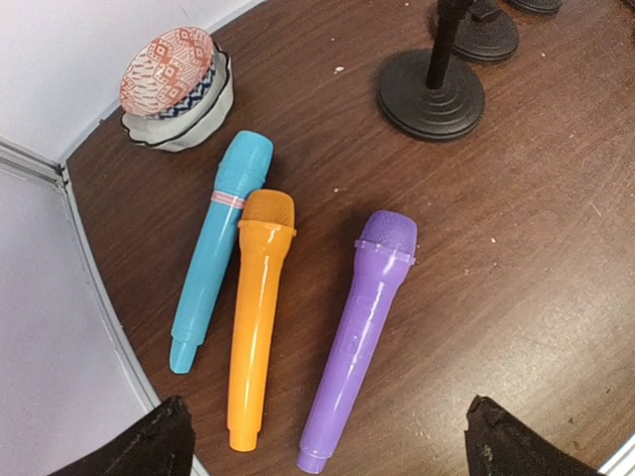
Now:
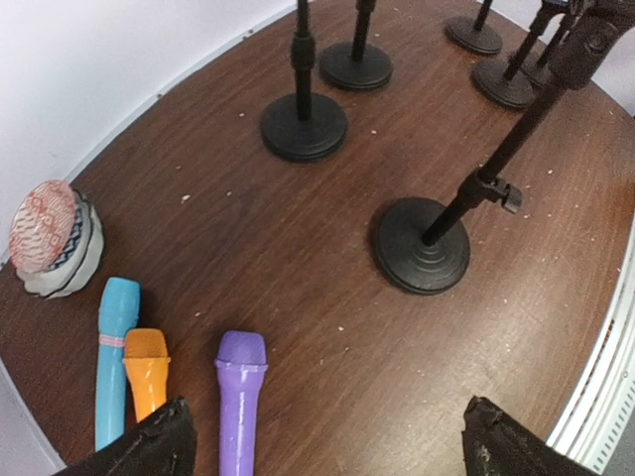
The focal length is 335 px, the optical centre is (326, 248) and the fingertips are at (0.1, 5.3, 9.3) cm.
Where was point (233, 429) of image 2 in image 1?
[359, 326]
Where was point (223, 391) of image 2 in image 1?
[358, 278]
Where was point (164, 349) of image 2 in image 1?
[292, 219]
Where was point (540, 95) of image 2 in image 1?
out of view
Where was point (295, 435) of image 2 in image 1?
[417, 350]
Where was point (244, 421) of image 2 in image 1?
[374, 319]
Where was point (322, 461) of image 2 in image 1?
[437, 386]
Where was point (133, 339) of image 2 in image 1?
[259, 200]
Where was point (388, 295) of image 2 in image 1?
[544, 218]
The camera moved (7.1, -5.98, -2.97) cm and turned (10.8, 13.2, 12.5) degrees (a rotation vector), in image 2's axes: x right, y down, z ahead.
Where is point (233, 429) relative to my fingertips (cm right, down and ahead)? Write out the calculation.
In image 1: (359, 326)
Lens distortion: too large to triangulate
Depth ≈ 26.6 cm
Right of the camera ≈ -8.4 cm
Down from the camera ≈ 16.5 cm
Offset = (right, down, depth) - fingertips = (-8.4, 16.5, 26.6) - (0.1, 5.3, 9.3) = (-8.5, 11.2, 17.3) cm
If I closed now, would that point be between the fingertips? no
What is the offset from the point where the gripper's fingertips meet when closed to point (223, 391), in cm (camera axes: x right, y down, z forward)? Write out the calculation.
In image 1: (358, 278)
Lens distortion: too large to triangulate
Depth ≈ 27.7 cm
Right of the camera ≈ -9.4 cm
Down from the camera ≈ 13.0 cm
Offset = (right, down, depth) - fingertips = (-9.4, 13.0, 27.7) - (0.1, 5.3, 9.3) = (-9.5, 7.7, 18.4) cm
If I closed now, would that point be between the fingertips? no
